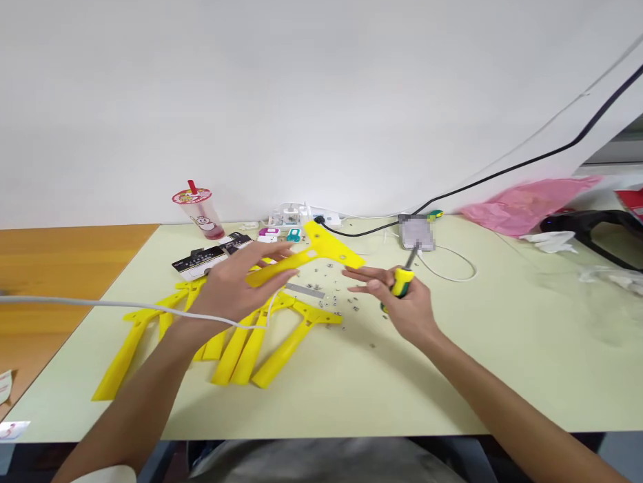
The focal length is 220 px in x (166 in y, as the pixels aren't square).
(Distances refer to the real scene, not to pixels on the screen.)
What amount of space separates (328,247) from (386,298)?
0.381 ft

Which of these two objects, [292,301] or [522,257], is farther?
[522,257]

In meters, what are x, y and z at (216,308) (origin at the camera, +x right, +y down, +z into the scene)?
(-0.110, 0.092, 0.217)

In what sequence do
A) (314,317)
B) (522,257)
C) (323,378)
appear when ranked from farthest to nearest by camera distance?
(522,257), (314,317), (323,378)

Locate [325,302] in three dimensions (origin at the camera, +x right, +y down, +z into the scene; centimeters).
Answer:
(0.7, 16.9, 46.4)

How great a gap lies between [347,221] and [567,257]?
545 millimetres

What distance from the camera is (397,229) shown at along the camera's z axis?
2.147ft

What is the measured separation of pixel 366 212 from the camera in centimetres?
67.6

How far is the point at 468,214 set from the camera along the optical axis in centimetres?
70.7

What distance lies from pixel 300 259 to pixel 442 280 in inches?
16.08

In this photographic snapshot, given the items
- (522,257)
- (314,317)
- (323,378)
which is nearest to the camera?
(323,378)

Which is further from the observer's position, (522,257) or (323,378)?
(522,257)

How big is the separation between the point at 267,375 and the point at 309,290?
208mm

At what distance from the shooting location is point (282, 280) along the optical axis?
0.877 feet

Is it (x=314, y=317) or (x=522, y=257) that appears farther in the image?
(x=522, y=257)

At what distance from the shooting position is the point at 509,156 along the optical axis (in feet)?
1.846

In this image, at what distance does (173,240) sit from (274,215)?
31.3cm

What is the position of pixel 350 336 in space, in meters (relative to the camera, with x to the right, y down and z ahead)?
(0.051, 0.229, 0.408)

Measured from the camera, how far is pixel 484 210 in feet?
2.265

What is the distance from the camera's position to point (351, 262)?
277 mm

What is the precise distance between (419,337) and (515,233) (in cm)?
59.1

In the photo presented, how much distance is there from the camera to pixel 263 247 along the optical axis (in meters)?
0.239

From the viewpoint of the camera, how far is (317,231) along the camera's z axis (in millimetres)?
287
